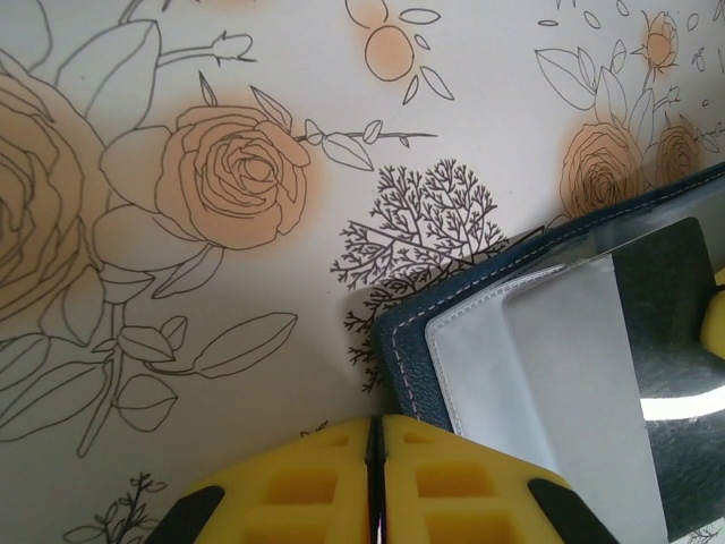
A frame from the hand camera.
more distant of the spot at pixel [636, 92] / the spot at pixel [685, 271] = spot at pixel [636, 92]
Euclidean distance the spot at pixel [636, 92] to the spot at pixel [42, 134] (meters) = 0.154
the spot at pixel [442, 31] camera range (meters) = 0.100
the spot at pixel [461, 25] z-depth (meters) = 0.102
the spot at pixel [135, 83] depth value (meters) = 0.071
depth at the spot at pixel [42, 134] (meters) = 0.066
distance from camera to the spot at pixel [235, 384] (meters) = 0.081
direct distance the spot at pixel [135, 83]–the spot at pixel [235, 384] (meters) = 0.054
